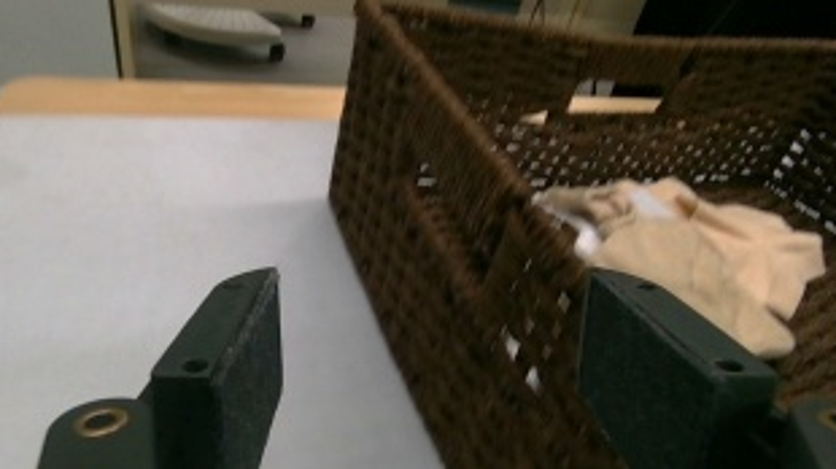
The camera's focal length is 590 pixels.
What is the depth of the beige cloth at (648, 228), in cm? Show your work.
Real size ≈ 15.8 cm
Endpoints: (564, 189), (800, 300)
Size in pixels = √((800 - 564)² + (300 - 189)²) = 261 px
Depth = focal length × real size / size in pixels = 590 × 15.8 / 261 = 35.7 cm
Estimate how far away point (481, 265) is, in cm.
21.6
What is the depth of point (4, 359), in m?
0.256
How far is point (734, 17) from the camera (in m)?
1.386
